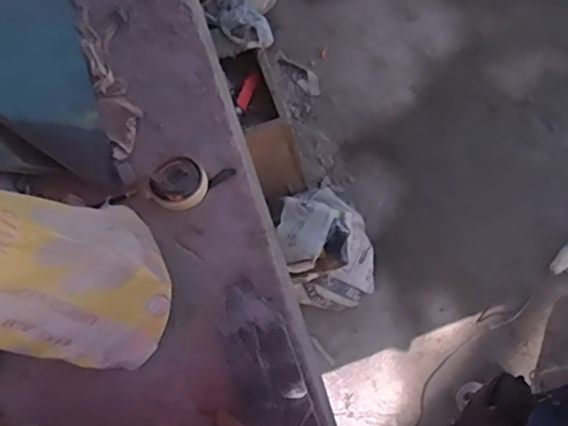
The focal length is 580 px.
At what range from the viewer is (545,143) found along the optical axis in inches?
65.93

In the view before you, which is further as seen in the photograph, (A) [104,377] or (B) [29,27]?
(B) [29,27]

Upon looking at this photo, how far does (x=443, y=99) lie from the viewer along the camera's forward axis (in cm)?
178.2

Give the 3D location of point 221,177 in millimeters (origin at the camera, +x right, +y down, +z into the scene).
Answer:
(-89, -50, 903)

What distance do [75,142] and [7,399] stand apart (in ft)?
1.238

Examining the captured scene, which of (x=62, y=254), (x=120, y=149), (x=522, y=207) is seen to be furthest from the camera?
(x=522, y=207)

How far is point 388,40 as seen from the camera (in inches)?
74.27

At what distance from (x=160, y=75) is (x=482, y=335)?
0.998 meters

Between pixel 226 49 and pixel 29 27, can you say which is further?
pixel 226 49

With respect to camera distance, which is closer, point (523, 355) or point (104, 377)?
point (104, 377)

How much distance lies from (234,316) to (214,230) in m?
0.138

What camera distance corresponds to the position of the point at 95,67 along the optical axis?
1018 mm

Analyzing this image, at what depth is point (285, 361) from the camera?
74.2 cm

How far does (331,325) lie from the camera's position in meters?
1.511

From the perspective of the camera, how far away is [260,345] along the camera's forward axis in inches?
29.59

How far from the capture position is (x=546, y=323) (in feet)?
4.737

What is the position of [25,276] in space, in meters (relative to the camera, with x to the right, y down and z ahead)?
(-0.266, 0.069, 0.647)

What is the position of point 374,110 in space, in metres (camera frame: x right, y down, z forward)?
(0.282, -0.309, 1.795)

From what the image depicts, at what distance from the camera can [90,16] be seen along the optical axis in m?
1.072

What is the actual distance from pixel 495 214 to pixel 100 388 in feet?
3.970

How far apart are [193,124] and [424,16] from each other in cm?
123.4

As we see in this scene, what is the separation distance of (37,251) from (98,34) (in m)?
0.532

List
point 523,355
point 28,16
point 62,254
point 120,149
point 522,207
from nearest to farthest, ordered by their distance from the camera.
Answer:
point 62,254 < point 120,149 < point 28,16 < point 523,355 < point 522,207
